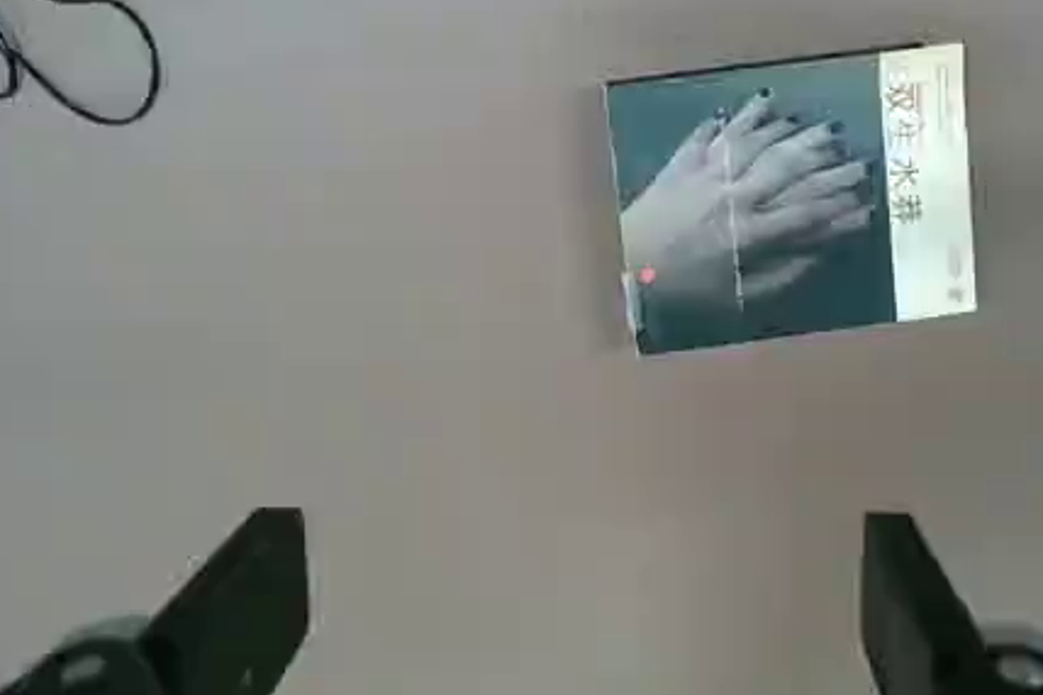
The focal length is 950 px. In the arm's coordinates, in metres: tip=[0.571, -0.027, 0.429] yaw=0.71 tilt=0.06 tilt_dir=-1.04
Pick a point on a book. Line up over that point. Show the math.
Book: pixel (795, 193)
Where the gripper would land: (645, 177)
Gap right in the image ≈ 0.089 m
Gap up in the image ≈ -0.012 m
Image right, in the arm's axes = (cos(yaw), sin(yaw)) = (cos(0.71), sin(0.71)) = (0.758, 0.652)
Image up, in the arm's axes = (-sin(yaw), cos(yaw)) = (-0.652, 0.758)
Move = gap right × image right + gap up × image up = 0.089 × (0.758, 0.652) + (-0.012) × (-0.652, 0.758) = (0.075, 0.049) m
Goal = tip + move = (0.571, -0.027) + (0.075, 0.049) = (0.646, 0.022) m
Distance to move = √(0.075² + 0.049²) = 0.090 m
Already lined up (within 0.02 m)? 0.090 ≥ 0.02, so no
